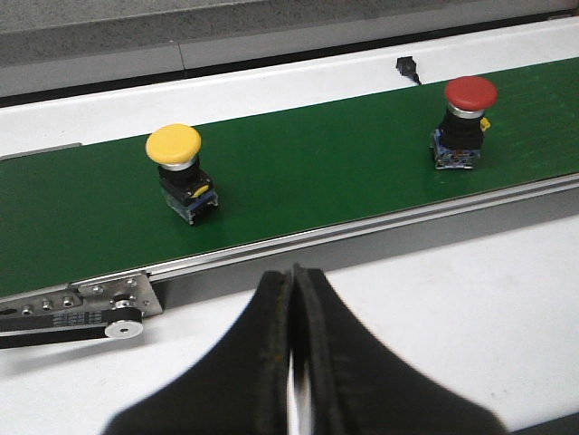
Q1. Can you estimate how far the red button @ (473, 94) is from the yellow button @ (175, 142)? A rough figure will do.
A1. approx 23 centimeters

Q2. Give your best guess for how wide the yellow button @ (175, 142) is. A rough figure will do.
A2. That'd be about 4 centimeters.

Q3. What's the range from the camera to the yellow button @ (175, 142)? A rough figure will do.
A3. Maybe 32 centimeters.

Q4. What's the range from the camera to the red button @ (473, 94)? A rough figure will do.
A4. 35 centimeters from the camera.

